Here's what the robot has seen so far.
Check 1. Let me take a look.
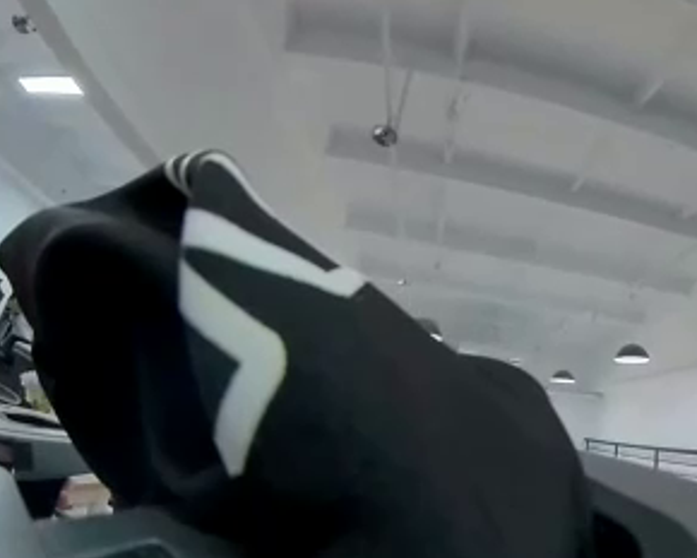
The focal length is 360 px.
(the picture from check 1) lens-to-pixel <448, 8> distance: 2.03 m
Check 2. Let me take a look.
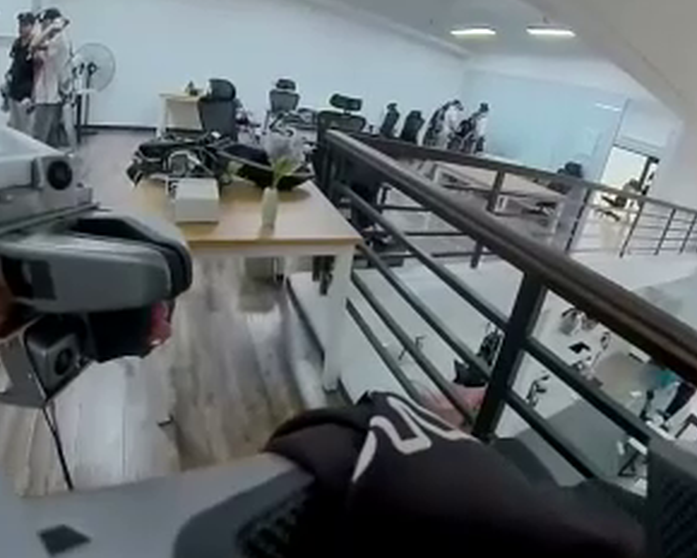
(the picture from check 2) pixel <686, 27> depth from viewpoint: 2.15 m
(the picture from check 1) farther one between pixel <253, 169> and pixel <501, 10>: pixel <253, 169>
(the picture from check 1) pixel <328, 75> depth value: 3.07 m
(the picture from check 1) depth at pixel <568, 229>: 3.99 m
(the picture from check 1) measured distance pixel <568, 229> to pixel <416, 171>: 2.12 m
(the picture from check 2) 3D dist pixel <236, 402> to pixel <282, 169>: 0.99 m
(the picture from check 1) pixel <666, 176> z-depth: 2.51 m
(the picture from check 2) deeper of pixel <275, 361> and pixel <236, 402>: pixel <275, 361>
